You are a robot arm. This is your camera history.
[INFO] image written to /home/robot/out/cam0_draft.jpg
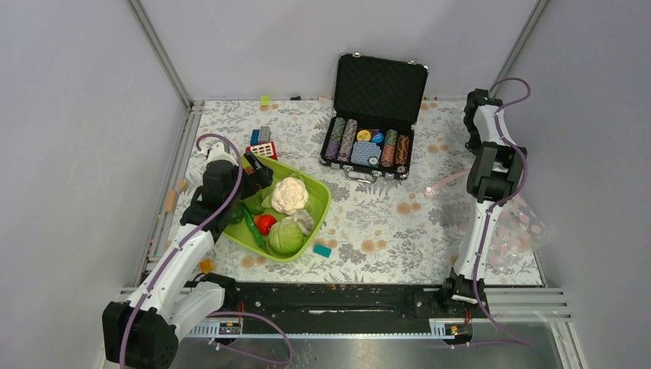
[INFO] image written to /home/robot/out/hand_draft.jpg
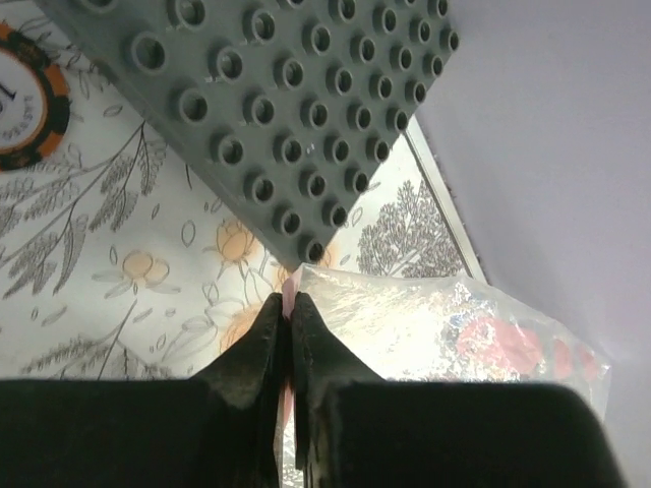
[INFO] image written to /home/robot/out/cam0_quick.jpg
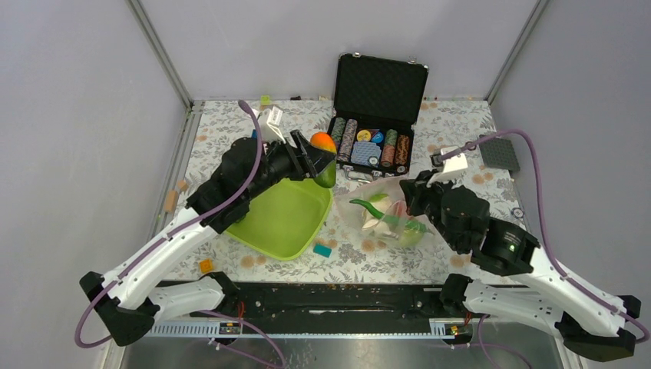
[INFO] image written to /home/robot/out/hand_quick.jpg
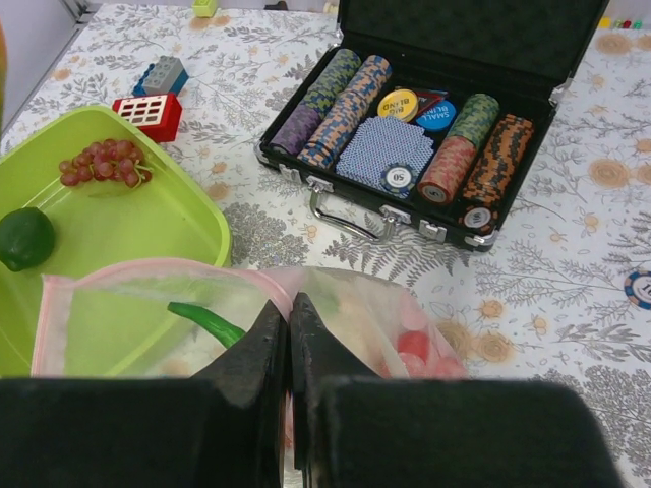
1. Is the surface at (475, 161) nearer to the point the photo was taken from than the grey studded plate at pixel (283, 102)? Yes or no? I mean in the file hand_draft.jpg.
No
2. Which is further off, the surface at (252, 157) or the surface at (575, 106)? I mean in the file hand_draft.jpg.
The surface at (575, 106)
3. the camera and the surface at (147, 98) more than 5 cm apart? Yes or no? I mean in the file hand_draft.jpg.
Yes
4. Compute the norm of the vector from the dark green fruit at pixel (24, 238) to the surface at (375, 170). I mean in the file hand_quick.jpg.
43.2 cm
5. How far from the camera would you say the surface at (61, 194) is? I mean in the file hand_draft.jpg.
13.2 cm
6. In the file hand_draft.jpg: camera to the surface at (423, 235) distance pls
23.7 cm
